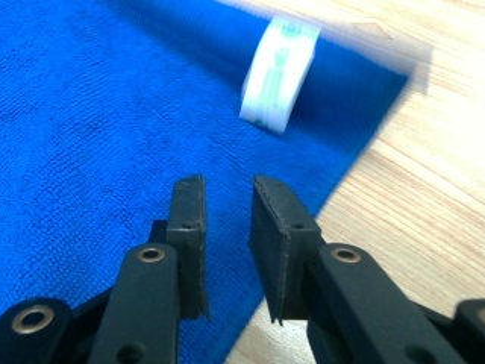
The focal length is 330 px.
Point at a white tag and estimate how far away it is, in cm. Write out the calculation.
Pixel: (279, 72)
Edge pixels: (252, 61), (302, 81)
Span in pixels = sqrt((302 - 252)**2 + (81 - 61)**2) = 54 px
Physical span ~ 2.2 cm
Depth = focal length * physical span / span in pixels = 330 * 2.2 / 54 = 13.4 cm
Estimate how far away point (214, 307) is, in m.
0.116
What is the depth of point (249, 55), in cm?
15.1
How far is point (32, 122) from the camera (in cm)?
15.0
